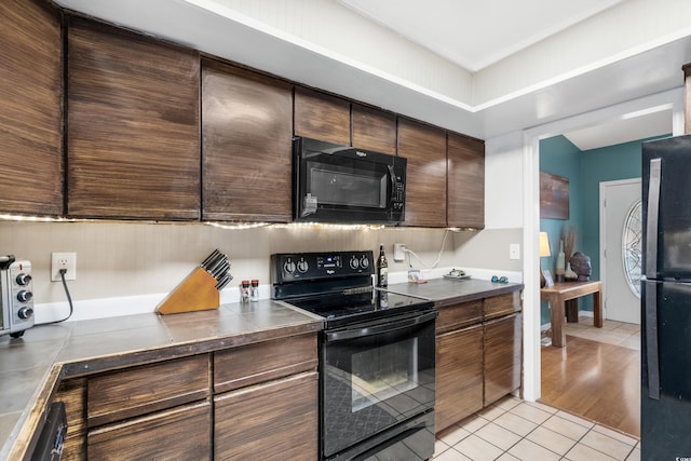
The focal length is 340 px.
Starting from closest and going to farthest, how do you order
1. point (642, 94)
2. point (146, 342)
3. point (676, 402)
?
point (146, 342) → point (676, 402) → point (642, 94)

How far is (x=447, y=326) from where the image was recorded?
2.08m

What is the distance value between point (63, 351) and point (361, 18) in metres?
1.91

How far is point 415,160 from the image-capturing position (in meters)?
2.32

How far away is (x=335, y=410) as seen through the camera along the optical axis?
1.52 meters

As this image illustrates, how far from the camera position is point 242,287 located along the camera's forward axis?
1.87 meters

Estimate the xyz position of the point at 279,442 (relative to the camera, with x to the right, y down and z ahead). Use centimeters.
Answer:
(-27, 87, 140)

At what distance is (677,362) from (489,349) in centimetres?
101

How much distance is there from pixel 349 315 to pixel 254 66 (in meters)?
1.27

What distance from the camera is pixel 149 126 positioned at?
1.39m

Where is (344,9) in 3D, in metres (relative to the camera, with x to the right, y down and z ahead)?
(0.00, -1.11, 1.70)

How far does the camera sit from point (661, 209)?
1.50 meters

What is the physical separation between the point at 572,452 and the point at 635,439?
1.56 ft

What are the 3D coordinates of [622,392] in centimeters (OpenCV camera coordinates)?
(218, 128, 268)

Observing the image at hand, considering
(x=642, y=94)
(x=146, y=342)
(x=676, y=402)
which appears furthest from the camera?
(x=642, y=94)

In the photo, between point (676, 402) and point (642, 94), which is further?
point (642, 94)

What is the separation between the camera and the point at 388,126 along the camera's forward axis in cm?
217

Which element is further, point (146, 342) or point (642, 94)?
point (642, 94)

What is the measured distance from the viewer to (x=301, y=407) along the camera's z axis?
4.80 feet

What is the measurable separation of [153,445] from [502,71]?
8.52ft

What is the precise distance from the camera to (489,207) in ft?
9.19

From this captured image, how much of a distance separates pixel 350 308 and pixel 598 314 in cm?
426
